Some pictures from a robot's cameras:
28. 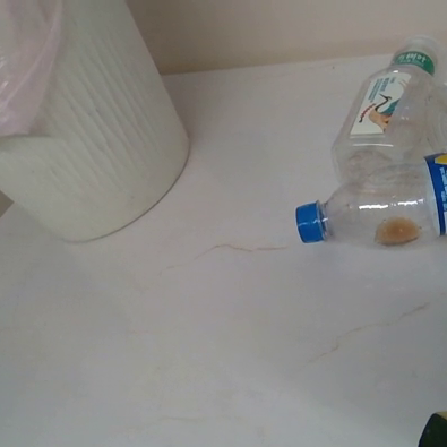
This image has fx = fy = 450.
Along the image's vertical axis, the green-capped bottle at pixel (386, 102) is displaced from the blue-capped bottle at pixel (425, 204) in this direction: up.
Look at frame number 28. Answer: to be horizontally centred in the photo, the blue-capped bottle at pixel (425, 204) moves left.
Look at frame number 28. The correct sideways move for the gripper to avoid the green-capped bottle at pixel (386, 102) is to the left.
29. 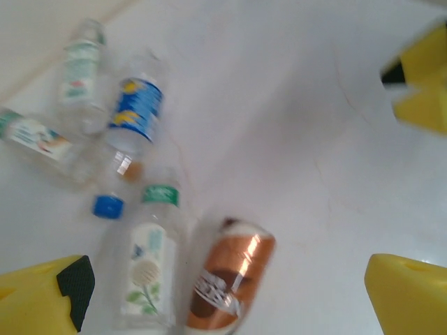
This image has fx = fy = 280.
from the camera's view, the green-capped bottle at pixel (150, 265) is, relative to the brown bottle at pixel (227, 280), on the left.
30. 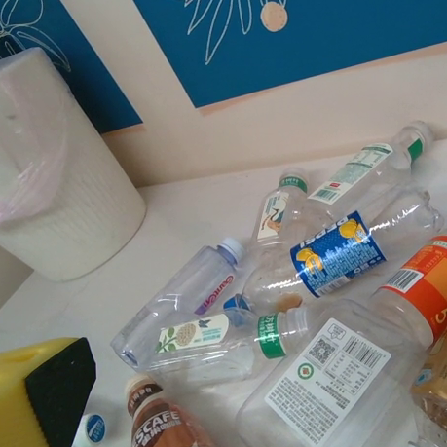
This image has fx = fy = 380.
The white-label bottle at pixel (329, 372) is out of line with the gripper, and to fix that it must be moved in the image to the left.
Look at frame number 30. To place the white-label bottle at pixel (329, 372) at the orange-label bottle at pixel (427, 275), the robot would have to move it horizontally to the right in the image.
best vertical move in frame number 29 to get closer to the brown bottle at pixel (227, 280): down
